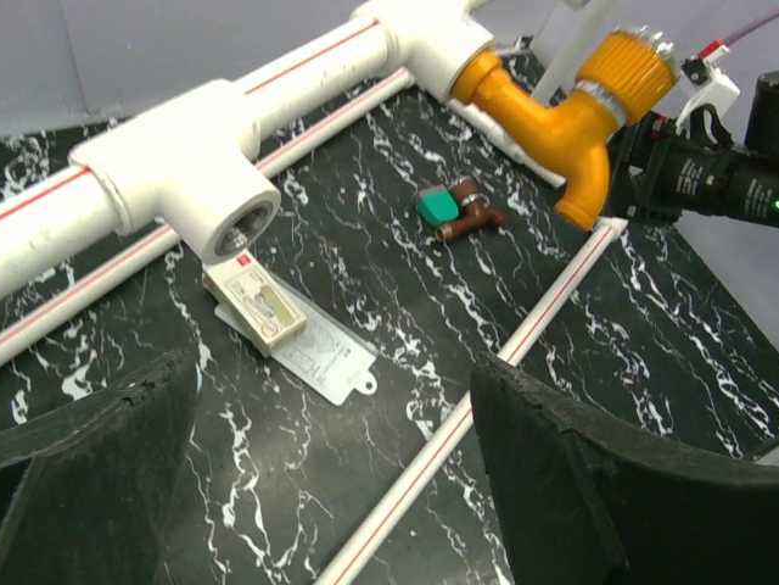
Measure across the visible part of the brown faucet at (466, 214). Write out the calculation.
Physical size: about 6.8 cm
Opposite edges: (457, 183), (471, 231)
Apparent size = sqrt((471 - 457)^2 + (231 - 183)^2) = 50 px
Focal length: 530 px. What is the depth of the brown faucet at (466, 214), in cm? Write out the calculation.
Depth = focal length * physical size / apparent size = 530 * 6.8 / 50 = 72.1 cm
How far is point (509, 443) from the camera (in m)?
0.115
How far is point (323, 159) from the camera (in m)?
0.719
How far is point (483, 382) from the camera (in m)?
0.136
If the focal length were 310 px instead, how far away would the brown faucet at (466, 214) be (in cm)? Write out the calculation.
Depth = focal length * physical size / apparent size = 310 * 6.8 / 50 = 42.2 cm
